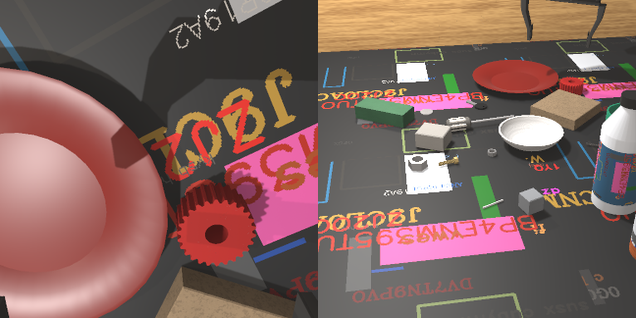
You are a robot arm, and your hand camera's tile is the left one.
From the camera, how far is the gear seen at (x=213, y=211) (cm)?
19.4 centimeters
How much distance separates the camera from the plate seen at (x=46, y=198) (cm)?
21.1 centimeters
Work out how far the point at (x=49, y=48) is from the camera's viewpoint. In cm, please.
18.1 centimeters
